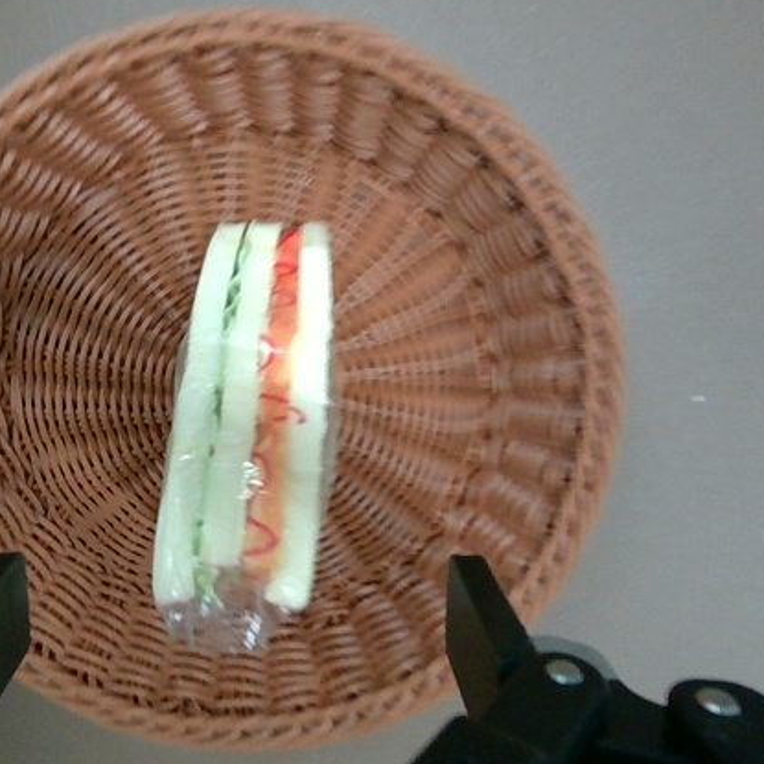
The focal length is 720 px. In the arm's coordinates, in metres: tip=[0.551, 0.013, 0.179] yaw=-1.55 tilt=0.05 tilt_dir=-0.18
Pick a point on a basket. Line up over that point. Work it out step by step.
Basket: at (32, 310)
Spot straight below the gripper: (254, 480)
Offset right in the picture ~ -0.102 m
Offset up in the picture ~ 0.047 m
Picture right, in the arm's axes = (cos(yaw), sin(yaw)) = (cos(-1.55), sin(-1.55)) = (0.021, -1.000)
Picture up, in the arm's axes = (-sin(yaw), cos(yaw)) = (1.000, 0.021)
Move = offset right * picture right + offset up * picture up = -0.102 * (0.021, -1.000) + 0.047 * (1.000, 0.021) = (0.045, 0.103) m
New position = tip + move = (0.551, 0.013) + (0.045, 0.103) = (0.596, 0.116) m
Distance to move = sqrt(0.045**2 + 0.103**2) = 0.112 m
Lined up before the move (within 0.02 m)? 0.112 >= 0.02, so no
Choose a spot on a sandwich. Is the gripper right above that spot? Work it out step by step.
Sandwich: at (254, 420)
Spot straight below the gripper: (254, 480)
Offset right in the picture ~ -0.001 m
Offset up in the picture ~ 0.017 m
Picture right, in the arm's axes = (cos(yaw), sin(yaw)) = (cos(-1.55), sin(-1.55)) = (0.021, -1.000)
Picture up, in the arm's axes = (-sin(yaw), cos(yaw)) = (1.000, 0.021)
Move = offset right * picture right + offset up * picture up = -0.001 * (0.021, -1.000) + 0.017 * (1.000, 0.021) = (0.017, 0.001) m
New position = tip + move = (0.551, 0.013) + (0.017, 0.001) = (0.568, 0.014) m
Distance to move = sqrt(0.017**2 + 0.001**2) = 0.017 m
Lined up (within 0.02 m)? 0.017 < 0.02, so yes
